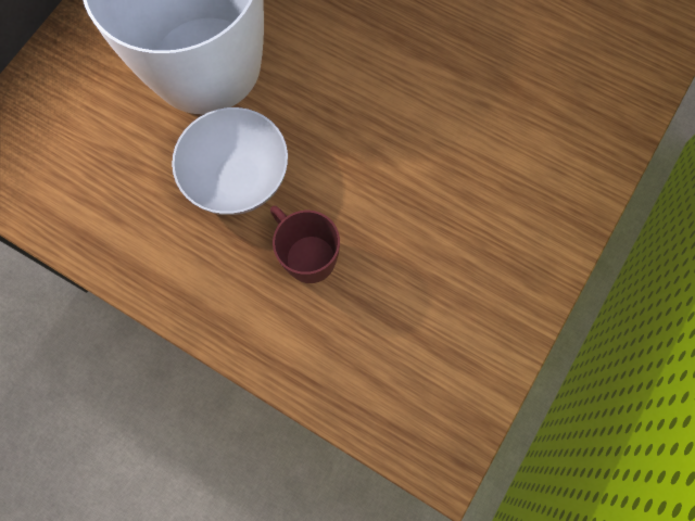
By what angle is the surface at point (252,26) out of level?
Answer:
86°
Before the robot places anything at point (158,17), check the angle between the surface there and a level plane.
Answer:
79°
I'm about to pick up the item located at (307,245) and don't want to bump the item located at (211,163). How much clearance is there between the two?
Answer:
0.4 inches
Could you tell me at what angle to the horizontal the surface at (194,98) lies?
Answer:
80°
